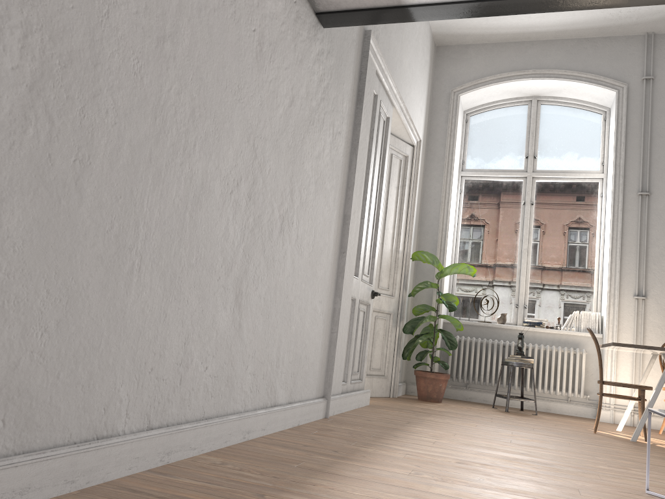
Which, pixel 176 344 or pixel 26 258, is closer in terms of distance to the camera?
pixel 26 258

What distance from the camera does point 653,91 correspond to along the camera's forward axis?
6555 mm

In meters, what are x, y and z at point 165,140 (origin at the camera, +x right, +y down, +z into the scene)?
(-0.62, -0.42, 2.14)

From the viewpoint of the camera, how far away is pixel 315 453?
109 inches

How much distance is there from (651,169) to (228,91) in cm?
559

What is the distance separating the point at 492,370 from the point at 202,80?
5.34 metres

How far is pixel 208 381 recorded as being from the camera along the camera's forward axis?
2.54 m

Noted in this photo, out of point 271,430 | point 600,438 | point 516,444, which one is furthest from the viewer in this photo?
point 600,438

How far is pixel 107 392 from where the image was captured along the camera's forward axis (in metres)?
1.92

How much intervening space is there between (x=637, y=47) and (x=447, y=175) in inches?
102

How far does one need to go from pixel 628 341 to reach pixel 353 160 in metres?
3.93

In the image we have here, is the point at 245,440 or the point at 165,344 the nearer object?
the point at 165,344

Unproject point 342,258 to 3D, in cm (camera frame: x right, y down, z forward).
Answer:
(7, 3, 419)

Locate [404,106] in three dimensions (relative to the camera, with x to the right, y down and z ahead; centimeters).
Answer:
(72, -148, 576)

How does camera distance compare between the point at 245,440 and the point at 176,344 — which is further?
the point at 245,440

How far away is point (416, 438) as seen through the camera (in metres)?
3.58

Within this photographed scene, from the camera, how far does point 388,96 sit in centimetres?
536

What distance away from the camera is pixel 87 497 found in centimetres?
172

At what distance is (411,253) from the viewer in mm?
6765

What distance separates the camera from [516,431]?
14.7 feet

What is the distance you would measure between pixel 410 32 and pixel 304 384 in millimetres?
4036

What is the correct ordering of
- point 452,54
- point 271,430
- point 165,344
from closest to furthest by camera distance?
point 165,344, point 271,430, point 452,54

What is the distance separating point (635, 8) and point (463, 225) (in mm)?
3050
